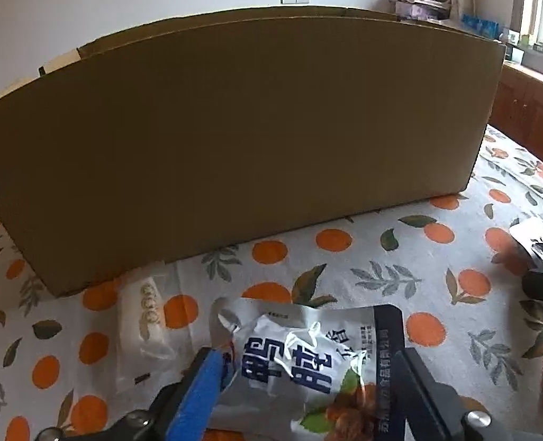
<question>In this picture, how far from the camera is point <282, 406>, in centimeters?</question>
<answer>Depth: 10.1 cm.</answer>
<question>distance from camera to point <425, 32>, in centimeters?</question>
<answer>The camera is 13.0 cm from point <425, 32>.</answer>
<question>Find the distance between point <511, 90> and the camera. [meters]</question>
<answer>Approximately 1.047 m.</answer>
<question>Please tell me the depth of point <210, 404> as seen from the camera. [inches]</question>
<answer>Close to 3.6 in.</answer>
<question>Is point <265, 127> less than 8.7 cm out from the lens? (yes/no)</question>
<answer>No</answer>
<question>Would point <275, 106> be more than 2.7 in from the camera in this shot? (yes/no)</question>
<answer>Yes</answer>
